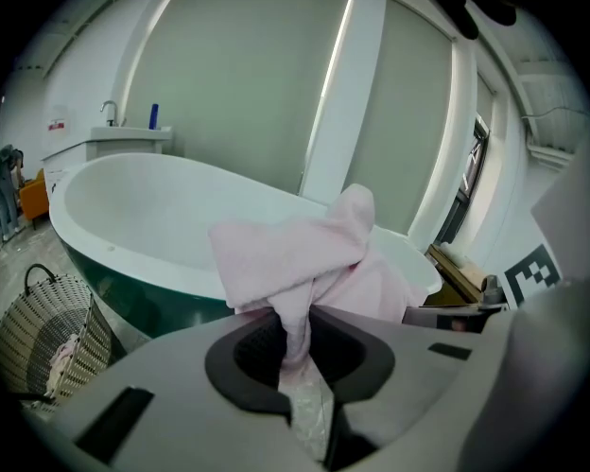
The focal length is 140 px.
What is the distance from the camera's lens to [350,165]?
836mm

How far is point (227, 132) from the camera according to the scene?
0.71 m

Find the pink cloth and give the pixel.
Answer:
(297, 249)

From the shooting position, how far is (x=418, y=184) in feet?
2.91

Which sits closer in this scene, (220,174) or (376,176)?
(220,174)

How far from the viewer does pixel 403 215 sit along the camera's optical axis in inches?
39.49

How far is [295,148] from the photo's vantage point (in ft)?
2.53

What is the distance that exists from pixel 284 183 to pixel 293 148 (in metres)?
0.22

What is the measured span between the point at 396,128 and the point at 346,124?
46.2cm

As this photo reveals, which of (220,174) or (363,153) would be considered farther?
(363,153)

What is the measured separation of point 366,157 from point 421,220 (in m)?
0.71

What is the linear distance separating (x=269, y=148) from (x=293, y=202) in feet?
1.22

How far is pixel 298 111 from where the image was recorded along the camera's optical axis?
67.4 centimetres

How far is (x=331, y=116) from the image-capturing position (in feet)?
1.93

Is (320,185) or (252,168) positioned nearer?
(320,185)

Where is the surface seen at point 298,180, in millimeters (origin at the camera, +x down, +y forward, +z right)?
(-348, 858, 20)

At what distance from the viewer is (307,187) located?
748 millimetres

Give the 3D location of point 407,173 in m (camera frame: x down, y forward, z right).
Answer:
(-0.467, 0.852, 0.838)
